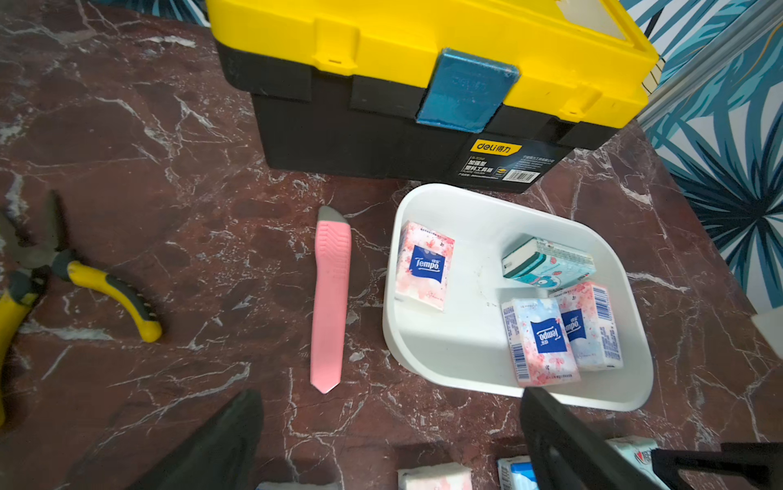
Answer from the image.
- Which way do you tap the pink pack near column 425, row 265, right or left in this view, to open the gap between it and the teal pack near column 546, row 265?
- Left.
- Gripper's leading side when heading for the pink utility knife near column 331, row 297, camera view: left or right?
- Left.
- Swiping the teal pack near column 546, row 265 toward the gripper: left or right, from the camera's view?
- Left.
